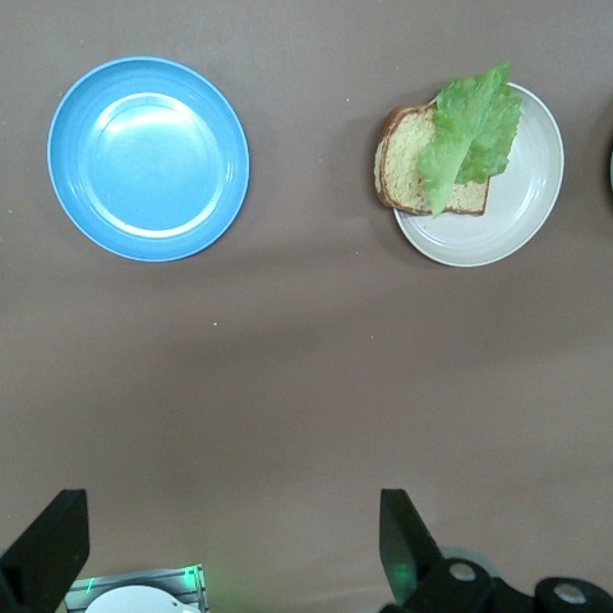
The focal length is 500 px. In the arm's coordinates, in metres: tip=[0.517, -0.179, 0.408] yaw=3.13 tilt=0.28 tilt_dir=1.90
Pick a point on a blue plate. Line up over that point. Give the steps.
Blue plate: pixel (148, 150)
Going straight down, the gripper lands at: (221, 240)
Gap right in the picture ≈ -0.069 m
Gap up in the picture ≈ 0.099 m
Picture right, in the arm's axes = (cos(yaw), sin(yaw)) = (cos(3.13), sin(3.13)) = (-1.000, 0.012)
Picture up, in the arm's axes = (-sin(yaw), cos(yaw)) = (-0.012, -1.000)
Move = gap right * picture right + gap up * picture up = -0.069 * (-1.000, 0.012) + 0.099 * (-0.012, -1.000) = (0.068, -0.100) m
Target = tip + move = (0.517, -0.179) + (0.068, -0.100) = (0.585, -0.279) m
Distance to move = sqrt(0.068^2 + (-0.100)^2) = 0.121 m
Lined up before the move (within 0.02 m)? 0.121 >= 0.02, so no
